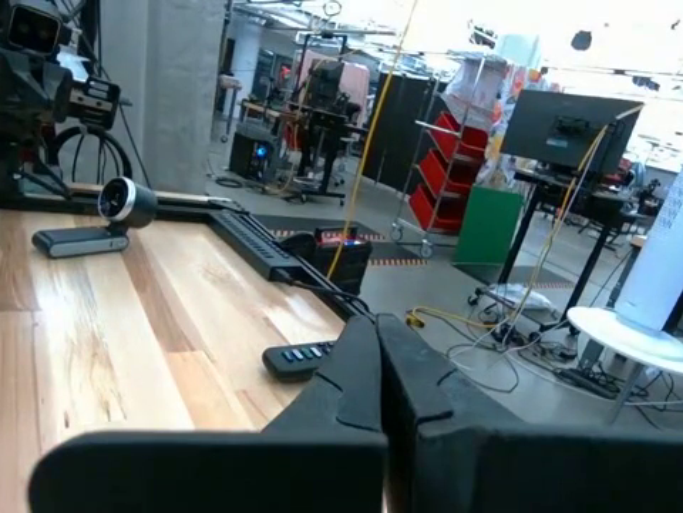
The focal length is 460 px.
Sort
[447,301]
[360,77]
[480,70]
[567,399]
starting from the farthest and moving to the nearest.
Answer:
[360,77], [480,70], [447,301], [567,399]

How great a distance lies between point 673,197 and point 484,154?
2.923 m

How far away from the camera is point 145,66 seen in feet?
7.131

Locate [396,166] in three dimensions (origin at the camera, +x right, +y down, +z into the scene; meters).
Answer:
(0.595, -0.994, 5.122)

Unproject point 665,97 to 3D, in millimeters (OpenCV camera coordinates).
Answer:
(3064, -1505, 4486)

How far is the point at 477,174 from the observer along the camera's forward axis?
4298mm

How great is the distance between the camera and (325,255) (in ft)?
7.871

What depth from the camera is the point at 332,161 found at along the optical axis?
17.711 ft

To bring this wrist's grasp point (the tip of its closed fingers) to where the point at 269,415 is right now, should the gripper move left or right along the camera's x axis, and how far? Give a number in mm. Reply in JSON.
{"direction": "left", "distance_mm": 64}

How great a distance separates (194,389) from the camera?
372 mm

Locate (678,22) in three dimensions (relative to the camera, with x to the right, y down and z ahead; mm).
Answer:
(3009, -2099, 4251)

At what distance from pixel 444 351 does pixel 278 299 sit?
7.266 feet

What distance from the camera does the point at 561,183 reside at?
111.76 inches

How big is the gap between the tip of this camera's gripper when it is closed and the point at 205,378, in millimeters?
318

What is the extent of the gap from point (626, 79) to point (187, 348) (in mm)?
5331

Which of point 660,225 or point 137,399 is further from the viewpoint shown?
point 660,225

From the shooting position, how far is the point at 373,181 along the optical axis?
19.362 ft

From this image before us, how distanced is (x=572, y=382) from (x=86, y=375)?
2.884 metres

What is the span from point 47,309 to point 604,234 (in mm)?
3196

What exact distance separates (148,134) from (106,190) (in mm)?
1951

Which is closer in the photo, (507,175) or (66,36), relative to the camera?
(66,36)

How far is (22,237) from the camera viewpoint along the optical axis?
0.540 meters

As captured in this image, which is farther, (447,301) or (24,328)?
(447,301)

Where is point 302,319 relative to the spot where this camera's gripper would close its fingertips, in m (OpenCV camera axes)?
(-0.052, 0.056, 0.434)

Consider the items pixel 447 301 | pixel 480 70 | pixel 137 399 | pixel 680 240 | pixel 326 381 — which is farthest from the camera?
pixel 480 70

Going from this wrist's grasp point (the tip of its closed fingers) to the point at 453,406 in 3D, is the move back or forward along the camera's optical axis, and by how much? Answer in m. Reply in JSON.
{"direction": "back", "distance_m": 0.045}

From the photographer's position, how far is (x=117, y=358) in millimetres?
381
